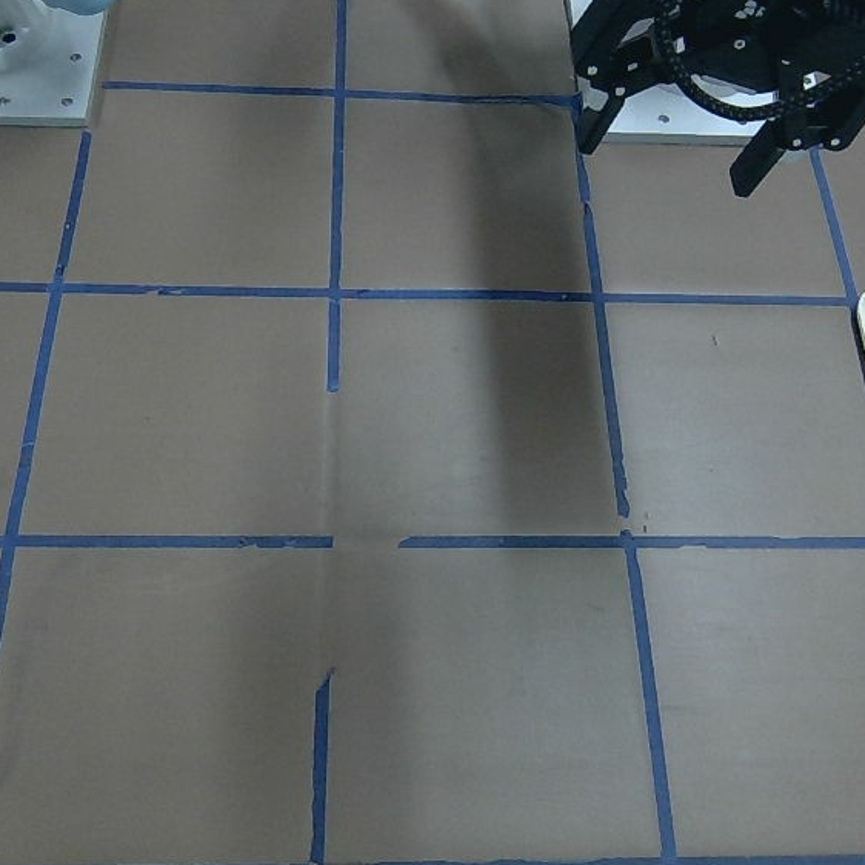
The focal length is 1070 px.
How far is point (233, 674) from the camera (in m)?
0.798
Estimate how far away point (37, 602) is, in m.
0.816
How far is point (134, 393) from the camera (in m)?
0.910
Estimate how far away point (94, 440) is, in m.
0.891
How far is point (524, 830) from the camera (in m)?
0.751
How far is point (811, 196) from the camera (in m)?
1.047
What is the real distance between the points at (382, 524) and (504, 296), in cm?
25.0
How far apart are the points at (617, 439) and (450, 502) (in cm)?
15.6
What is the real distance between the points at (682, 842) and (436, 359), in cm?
42.7
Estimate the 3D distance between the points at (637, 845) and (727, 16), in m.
0.557
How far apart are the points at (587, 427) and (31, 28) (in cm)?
67.7
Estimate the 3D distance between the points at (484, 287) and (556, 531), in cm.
24.4
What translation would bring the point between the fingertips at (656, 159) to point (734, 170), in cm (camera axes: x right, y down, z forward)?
4.4, 0.4, 0.9
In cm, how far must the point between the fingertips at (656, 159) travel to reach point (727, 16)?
9.8
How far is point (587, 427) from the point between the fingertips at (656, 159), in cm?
37.9
